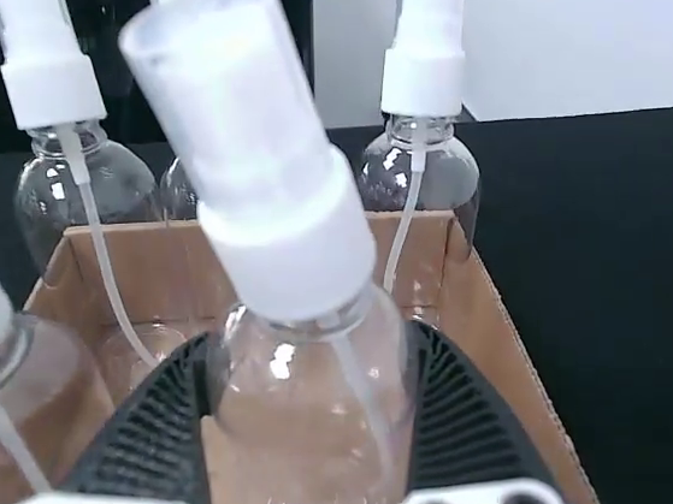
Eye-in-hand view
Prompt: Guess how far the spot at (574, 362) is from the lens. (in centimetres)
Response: approximately 22.9 centimetres

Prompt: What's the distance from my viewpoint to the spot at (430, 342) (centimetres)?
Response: approximately 11.2 centimetres

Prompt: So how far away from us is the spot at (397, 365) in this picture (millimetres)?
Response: approximately 101 millimetres

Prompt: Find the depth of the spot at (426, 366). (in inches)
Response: approximately 4.2 inches

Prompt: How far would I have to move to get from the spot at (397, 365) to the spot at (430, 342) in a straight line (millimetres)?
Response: approximately 13 millimetres

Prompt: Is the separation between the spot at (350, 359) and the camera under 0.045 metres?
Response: no

